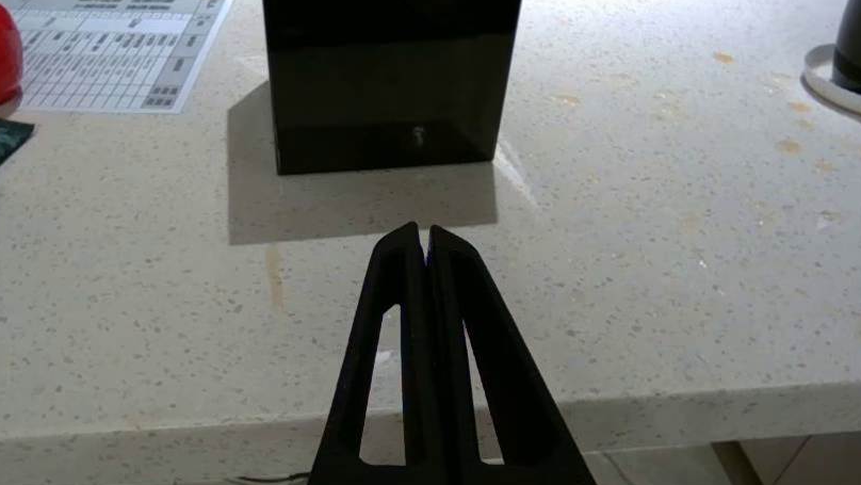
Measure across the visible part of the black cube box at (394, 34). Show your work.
Actual size ≈ 12.9 cm
Opposite edges: (266, 34), (514, 34)
Size in the image = 514 - 266 = 248 px
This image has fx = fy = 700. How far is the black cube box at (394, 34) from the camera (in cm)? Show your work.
Depth = focal length × actual size / size in the image = 700 × 12.9 / 248 = 36.4 cm
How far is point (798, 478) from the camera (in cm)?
104.2
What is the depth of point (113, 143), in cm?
43.8
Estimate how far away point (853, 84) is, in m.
0.49
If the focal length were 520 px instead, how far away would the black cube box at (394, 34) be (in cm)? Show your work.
Depth = focal length × actual size / size in the image = 520 × 12.9 / 248 = 27.0 cm
